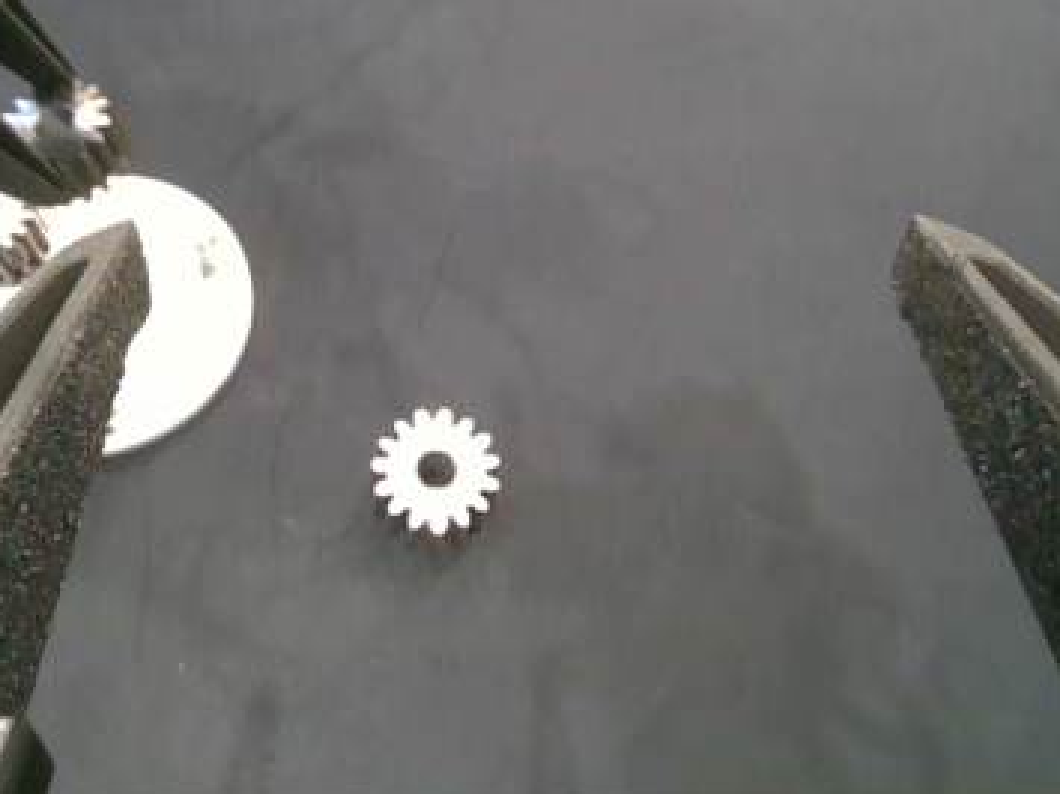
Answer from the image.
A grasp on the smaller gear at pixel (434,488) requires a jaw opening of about 2 inches.
